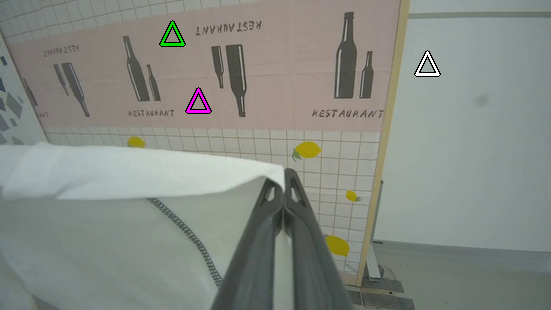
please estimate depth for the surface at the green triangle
Estimated at 0.522 m.
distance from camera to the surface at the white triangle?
Close to 0.590 m.
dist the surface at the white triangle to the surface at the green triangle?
I'd say 0.693 m.
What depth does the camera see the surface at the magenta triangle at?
0.583 m.
